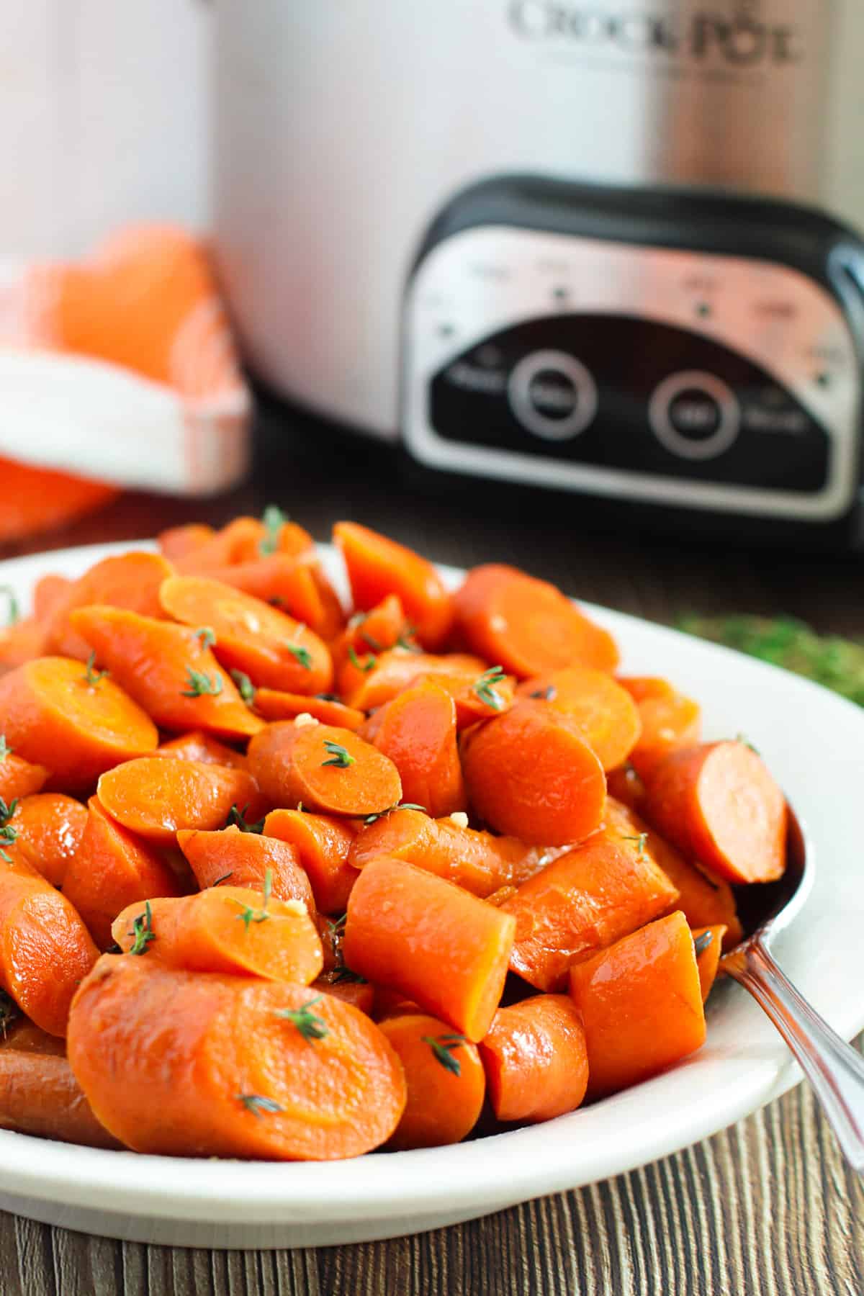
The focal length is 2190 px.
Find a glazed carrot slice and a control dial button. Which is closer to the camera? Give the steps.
Glazed carrot slice: pixel (230, 1064), depth ≈ 28.3 cm
Control dial button: pixel (552, 395), depth ≈ 50.7 cm
Compare the depths: 28.3 < 50.7
Answer: glazed carrot slice
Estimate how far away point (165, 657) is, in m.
0.348
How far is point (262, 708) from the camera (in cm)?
35.4
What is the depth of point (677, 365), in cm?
49.3
